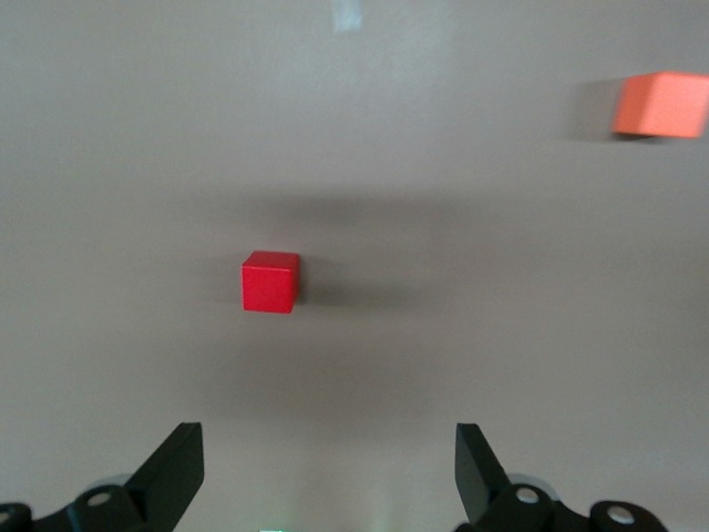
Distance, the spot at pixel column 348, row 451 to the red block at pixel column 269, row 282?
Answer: 265 mm
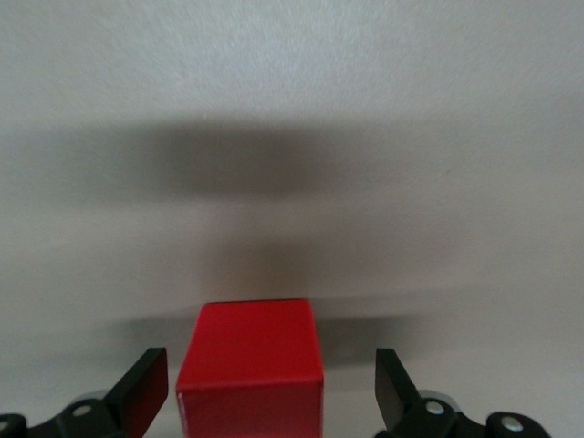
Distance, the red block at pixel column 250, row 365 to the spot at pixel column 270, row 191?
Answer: 64 mm
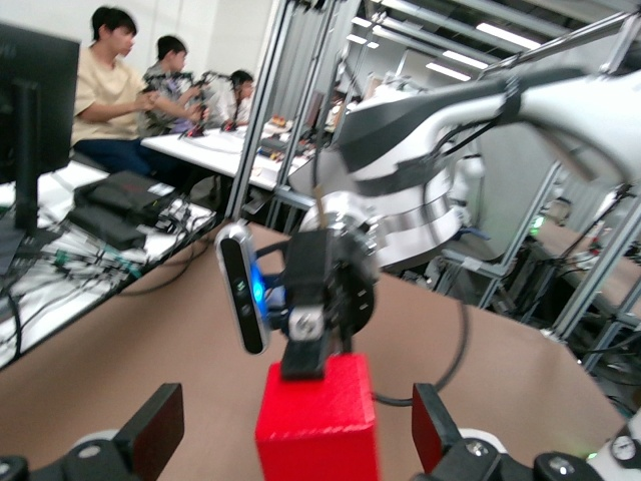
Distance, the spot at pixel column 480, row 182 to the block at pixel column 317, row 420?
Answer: 2420 mm
